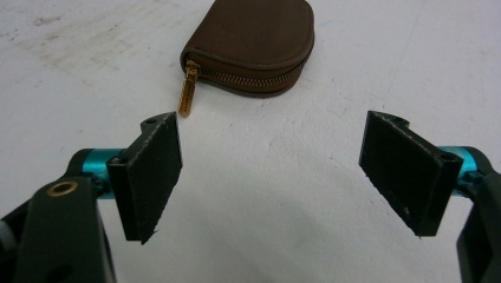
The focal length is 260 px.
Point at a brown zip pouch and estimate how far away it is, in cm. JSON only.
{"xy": [249, 46], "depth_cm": 17.2}
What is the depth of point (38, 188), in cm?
13.6
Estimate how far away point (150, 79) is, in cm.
18.8
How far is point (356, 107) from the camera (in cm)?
18.0
